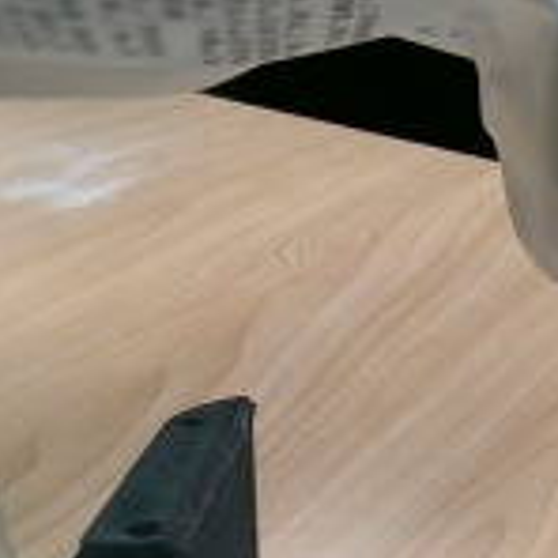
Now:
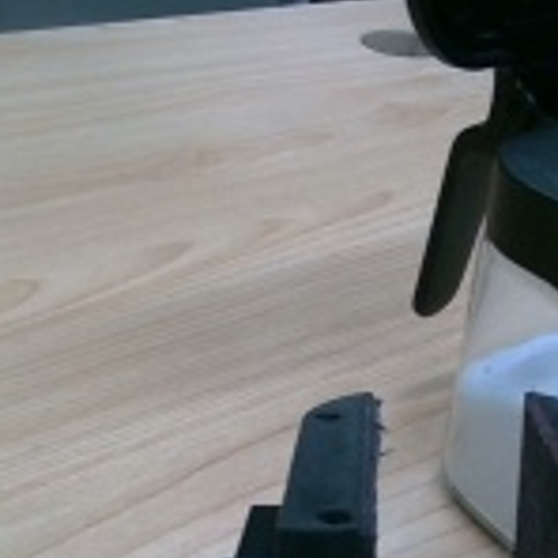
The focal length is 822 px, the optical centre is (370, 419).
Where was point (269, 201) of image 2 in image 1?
out of view
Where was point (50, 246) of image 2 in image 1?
out of view
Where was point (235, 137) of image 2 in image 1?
out of view
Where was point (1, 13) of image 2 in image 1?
out of view
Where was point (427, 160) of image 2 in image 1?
out of view
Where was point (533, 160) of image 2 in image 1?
out of view
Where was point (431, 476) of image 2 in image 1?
out of view
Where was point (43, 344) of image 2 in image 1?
out of view
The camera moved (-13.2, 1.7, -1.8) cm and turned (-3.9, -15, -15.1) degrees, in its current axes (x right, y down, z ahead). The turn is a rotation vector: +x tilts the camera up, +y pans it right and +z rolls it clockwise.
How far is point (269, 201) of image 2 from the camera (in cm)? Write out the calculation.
Match in image 1: out of view, so can't triangulate
Estimated depth ≈ 29.8 cm
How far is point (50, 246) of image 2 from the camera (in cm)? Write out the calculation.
Match in image 1: out of view, so can't triangulate
Estimated depth ≈ 26.3 cm
